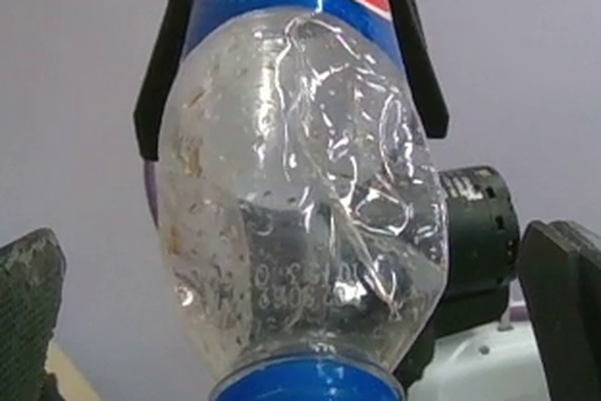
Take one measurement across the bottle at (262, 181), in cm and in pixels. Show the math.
Physical size ≈ 4.6 cm
Endpoints: (157, 202), (426, 149)
Size in pixels = √((426 - 157)² + (202 - 149)²) = 274 px
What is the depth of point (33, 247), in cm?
12.9
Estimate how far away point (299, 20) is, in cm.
15.3
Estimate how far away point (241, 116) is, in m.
0.135
